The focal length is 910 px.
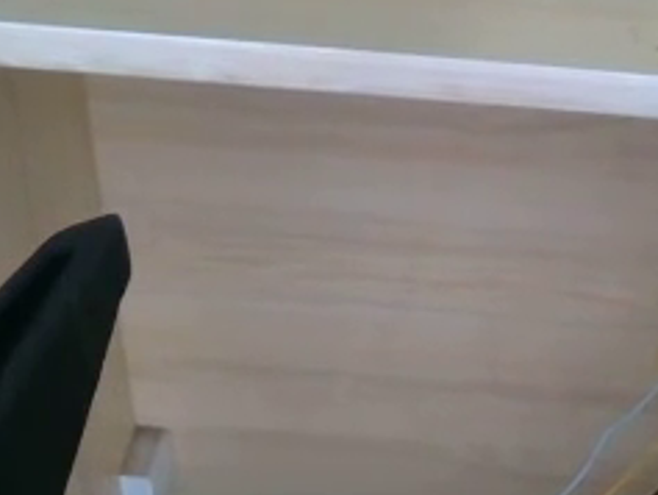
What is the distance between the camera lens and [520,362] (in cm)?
108.8

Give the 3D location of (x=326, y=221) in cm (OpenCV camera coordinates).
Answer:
(0.2, -2.6, 99.8)

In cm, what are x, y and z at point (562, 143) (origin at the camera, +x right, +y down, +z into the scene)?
(23.9, -10.3, 91.2)

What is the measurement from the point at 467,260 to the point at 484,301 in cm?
6.3

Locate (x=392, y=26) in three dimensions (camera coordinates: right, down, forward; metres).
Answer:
(0.029, -0.092, 0.389)

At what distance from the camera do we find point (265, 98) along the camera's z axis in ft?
3.027

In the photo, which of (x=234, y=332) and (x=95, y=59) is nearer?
(x=95, y=59)

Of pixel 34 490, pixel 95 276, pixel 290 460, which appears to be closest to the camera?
pixel 34 490

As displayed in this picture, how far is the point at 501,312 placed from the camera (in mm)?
1049

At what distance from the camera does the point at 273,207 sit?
99.5 centimetres

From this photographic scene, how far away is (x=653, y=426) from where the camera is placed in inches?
43.51

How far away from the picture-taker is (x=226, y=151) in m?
0.961

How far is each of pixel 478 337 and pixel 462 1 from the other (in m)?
0.700

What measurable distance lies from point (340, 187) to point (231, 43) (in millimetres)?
609

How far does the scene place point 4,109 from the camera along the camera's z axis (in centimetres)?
77.1

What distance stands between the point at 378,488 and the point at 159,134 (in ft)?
1.930

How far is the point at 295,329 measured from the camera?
109.7 cm

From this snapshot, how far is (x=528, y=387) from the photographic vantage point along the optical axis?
1111 millimetres

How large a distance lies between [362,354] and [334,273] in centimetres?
12.6

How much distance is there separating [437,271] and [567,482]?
15.65 inches

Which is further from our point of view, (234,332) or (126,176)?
(234,332)

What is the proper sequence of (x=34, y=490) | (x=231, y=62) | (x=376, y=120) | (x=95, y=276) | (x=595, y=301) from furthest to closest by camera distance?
(x=595, y=301), (x=376, y=120), (x=231, y=62), (x=95, y=276), (x=34, y=490)

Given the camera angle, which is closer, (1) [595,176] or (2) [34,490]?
(2) [34,490]
